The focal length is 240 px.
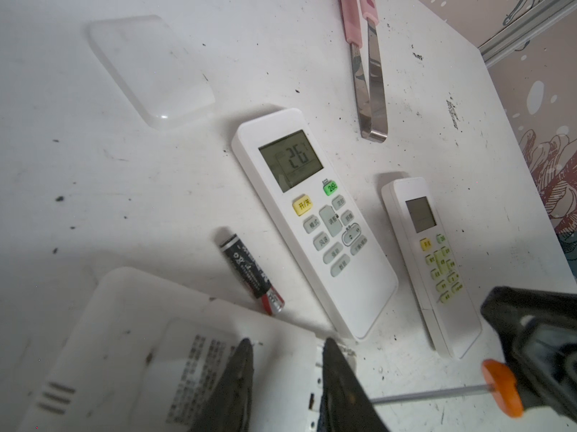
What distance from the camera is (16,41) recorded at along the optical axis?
0.324 ft

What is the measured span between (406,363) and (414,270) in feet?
0.199

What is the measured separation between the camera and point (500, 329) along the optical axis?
0.370ft

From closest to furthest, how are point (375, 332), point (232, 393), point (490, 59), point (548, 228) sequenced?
point (232, 393)
point (375, 332)
point (548, 228)
point (490, 59)

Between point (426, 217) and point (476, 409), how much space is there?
14.7cm

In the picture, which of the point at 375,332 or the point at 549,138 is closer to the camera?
the point at 375,332

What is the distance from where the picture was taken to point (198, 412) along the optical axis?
0.086 metres

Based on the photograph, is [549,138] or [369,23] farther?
[549,138]

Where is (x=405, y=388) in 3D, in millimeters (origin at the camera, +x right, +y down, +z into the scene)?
(77, 107, 164)

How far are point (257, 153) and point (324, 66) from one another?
132 millimetres

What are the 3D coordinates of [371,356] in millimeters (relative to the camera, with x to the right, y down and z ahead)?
(52, 83, 156)

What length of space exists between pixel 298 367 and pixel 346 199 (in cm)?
9.4

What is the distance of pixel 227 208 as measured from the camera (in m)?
0.130

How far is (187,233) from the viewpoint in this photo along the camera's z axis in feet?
0.379

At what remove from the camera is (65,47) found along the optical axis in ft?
0.354

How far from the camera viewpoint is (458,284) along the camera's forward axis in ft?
0.652

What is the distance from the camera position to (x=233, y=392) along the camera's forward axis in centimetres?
6.9
